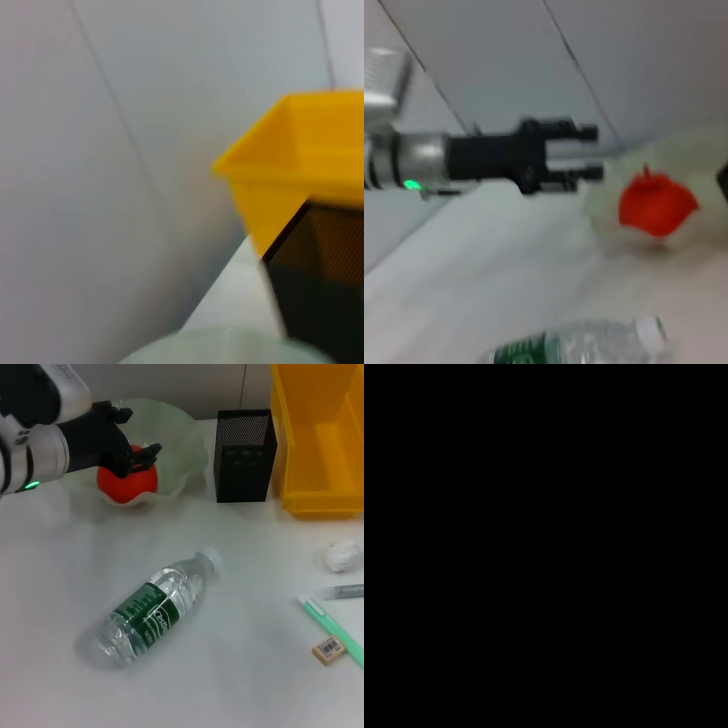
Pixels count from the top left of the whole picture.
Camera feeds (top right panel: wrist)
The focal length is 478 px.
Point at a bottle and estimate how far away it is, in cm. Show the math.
Pixel: (581, 344)
Endpoints: (516, 340), (666, 340)
Size in the image = 666 - 516 = 150 px
Physical size ≈ 13.6 cm
Distance = focal length × physical size / size in the image = 478 × 13.6 / 150 = 43.3 cm
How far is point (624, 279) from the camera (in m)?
0.531
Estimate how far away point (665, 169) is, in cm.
62.9
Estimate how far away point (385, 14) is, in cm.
99.2
